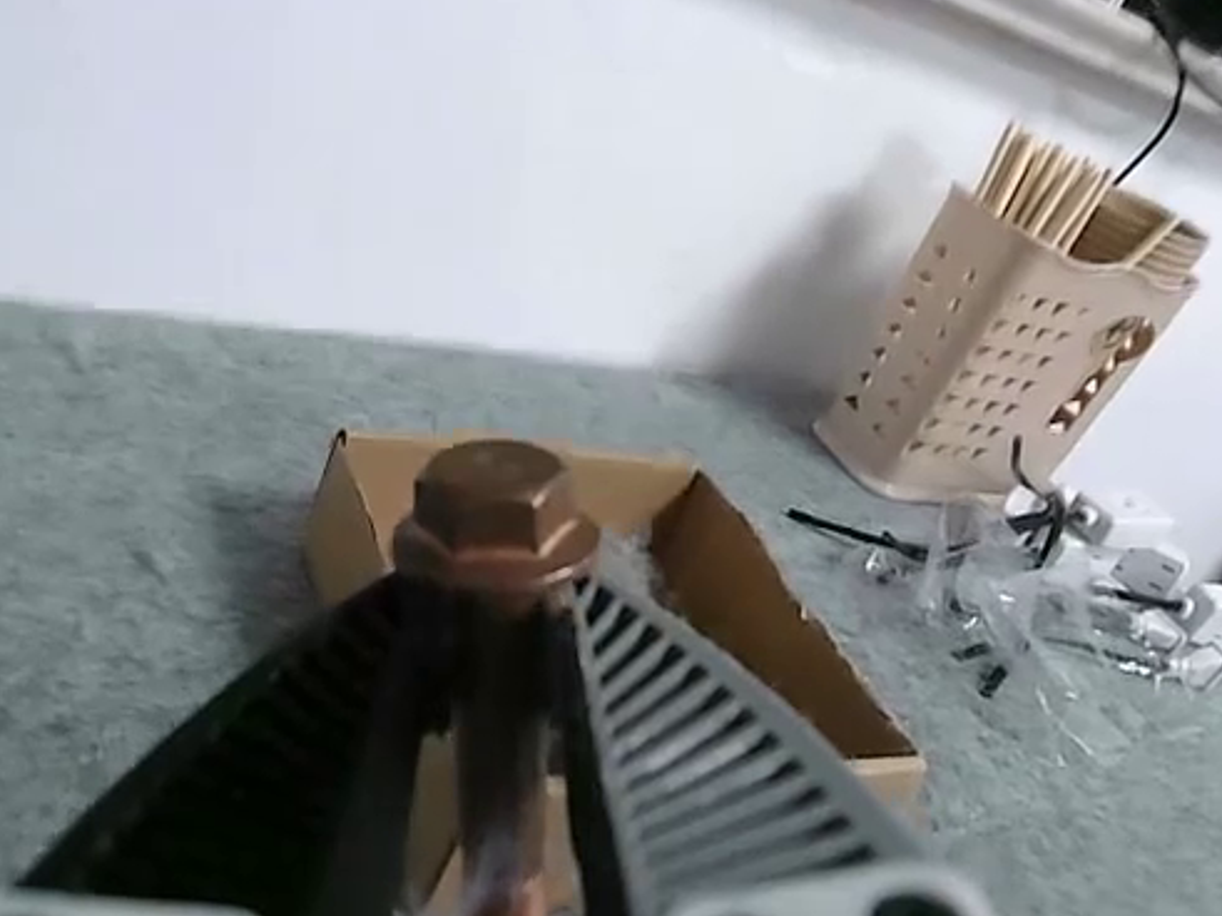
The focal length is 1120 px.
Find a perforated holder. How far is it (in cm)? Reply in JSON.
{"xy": [1006, 334], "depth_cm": 58.4}
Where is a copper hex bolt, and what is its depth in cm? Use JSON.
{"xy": [496, 531], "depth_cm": 10.9}
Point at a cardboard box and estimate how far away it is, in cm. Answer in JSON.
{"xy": [722, 581], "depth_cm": 40.3}
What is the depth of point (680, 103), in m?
0.567
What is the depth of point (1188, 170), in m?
0.766
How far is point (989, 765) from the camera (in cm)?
39.2
